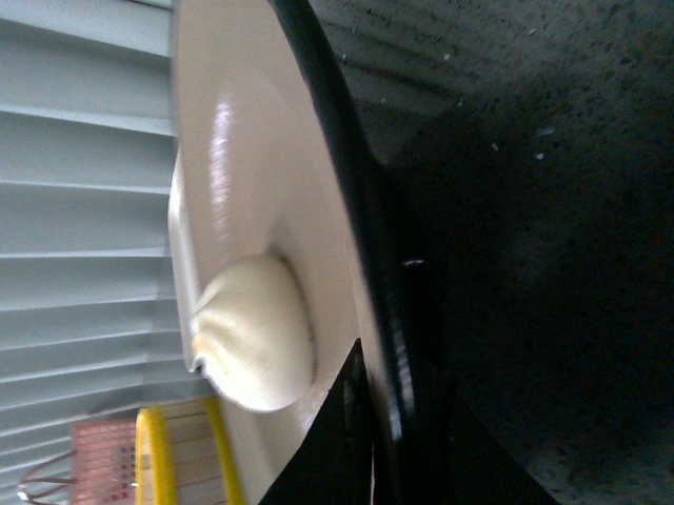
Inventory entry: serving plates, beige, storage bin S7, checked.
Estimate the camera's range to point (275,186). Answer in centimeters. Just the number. 15.9
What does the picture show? A tilted view of a pale, rounded bun-like item on a beige dish with a dark rim, beside a dark speckled surface, with pale ridged panels and red and yellow objects in the background.
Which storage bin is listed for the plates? The plates are listed in storage bin S7.
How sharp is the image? It is soft and a little blurry, especially in the background.
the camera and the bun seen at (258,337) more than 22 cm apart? No
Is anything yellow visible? Yes, at the lower left.
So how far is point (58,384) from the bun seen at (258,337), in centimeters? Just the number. 111.2
